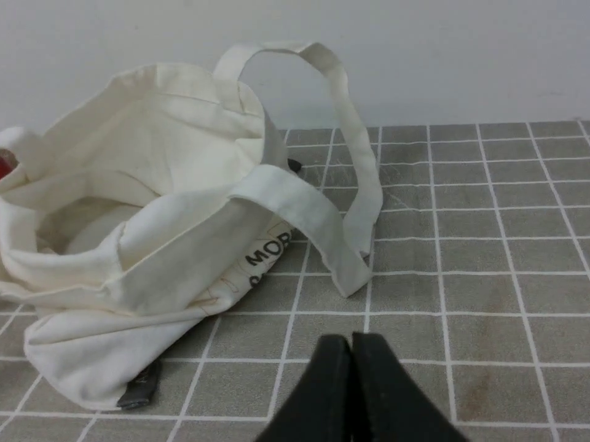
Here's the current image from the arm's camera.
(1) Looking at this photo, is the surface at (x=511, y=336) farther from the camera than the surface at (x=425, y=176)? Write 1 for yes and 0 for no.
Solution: 0
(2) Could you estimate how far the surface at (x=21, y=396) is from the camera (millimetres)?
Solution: 344 millimetres
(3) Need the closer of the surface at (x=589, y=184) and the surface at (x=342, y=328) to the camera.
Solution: the surface at (x=342, y=328)
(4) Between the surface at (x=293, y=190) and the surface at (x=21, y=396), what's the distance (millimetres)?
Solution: 205 millimetres
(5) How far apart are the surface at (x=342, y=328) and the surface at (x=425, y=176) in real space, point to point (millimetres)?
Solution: 198 millimetres
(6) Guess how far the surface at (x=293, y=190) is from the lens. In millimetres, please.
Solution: 319 millimetres
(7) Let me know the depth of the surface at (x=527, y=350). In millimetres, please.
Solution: 317 millimetres
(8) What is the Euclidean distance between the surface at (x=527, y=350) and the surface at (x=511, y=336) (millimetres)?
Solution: 13 millimetres
